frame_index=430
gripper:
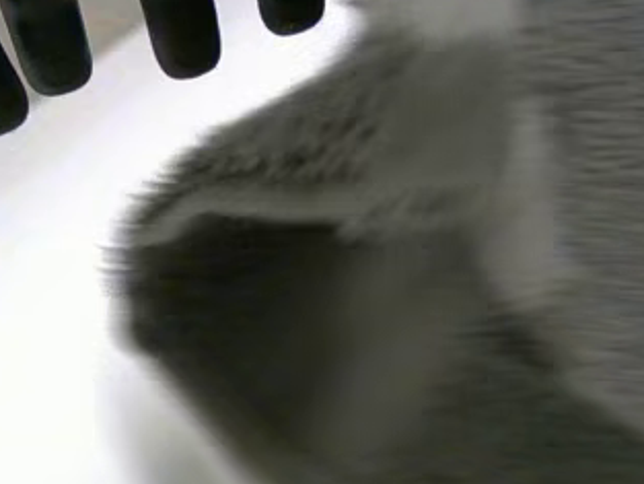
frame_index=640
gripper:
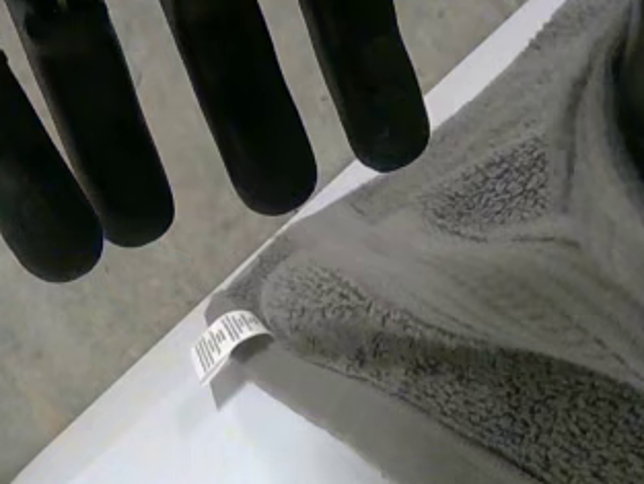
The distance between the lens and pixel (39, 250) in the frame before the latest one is 17 inches.
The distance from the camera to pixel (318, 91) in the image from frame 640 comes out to 24 inches.
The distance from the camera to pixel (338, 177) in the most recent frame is 24 inches.
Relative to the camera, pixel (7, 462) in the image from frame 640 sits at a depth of 24 inches.
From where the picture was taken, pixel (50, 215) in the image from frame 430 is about 18 inches away.
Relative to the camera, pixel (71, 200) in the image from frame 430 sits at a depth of 19 inches.
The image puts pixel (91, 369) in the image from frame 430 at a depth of 13 inches.
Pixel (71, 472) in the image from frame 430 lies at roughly 11 inches from the camera.
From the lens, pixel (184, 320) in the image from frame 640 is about 24 inches away.
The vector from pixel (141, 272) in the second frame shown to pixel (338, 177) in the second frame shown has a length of 7 inches.
